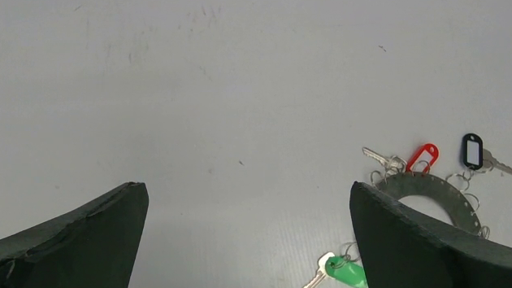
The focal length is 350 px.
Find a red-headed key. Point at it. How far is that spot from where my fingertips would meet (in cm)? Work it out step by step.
Where the fingertips would meet: pixel (246, 191), depth ≈ 14.9 cm
Red-headed key: pixel (421, 162), depth ≈ 40.2 cm
Forward = object depth - fingertip depth = 40.2 - 14.9 = 25.3 cm
Right of the fingertips ≈ 19.7 cm
Down from the fingertips ≈ -0.1 cm
Straight-line distance = sqrt(forward^2 + right^2 + down^2) = sqrt(25.3^2 + 19.7^2 + (-0.1)^2) = 32.1 cm
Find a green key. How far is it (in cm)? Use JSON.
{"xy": [347, 272], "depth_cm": 36.3}
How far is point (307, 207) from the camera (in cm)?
38.5
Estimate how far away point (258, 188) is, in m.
0.390
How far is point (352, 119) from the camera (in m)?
0.417
